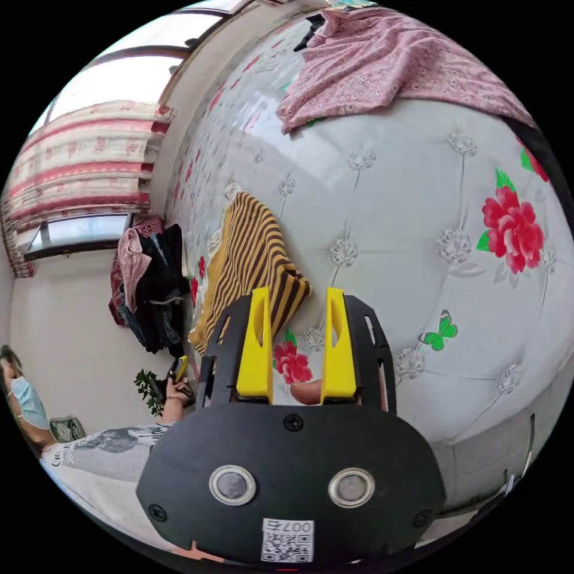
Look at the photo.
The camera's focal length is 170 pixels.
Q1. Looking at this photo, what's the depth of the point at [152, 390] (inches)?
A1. 41.7 in

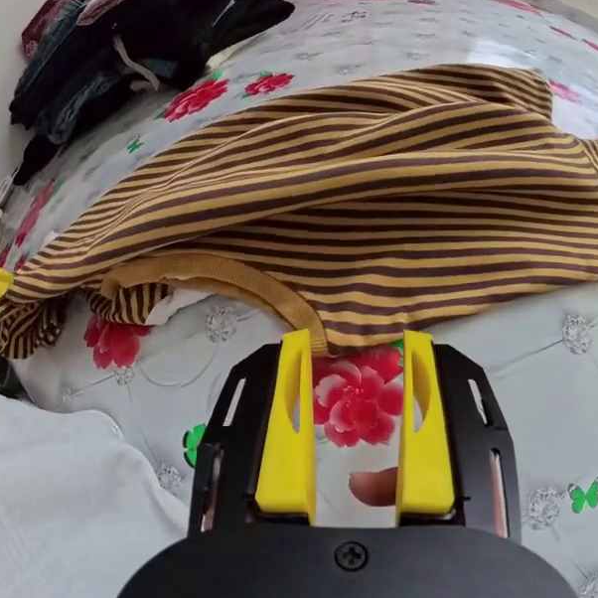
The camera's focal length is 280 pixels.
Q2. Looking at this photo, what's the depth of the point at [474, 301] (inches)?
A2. 8.1 in

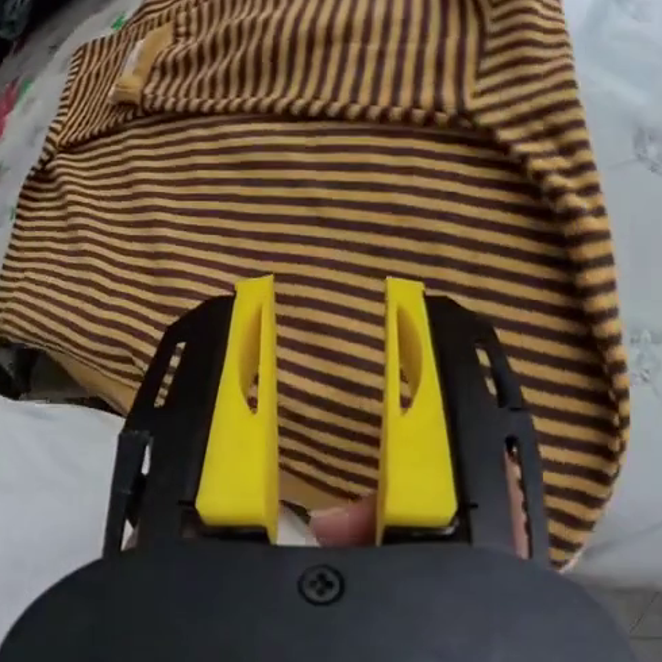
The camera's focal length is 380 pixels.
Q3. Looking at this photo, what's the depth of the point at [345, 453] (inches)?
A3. 10.7 in

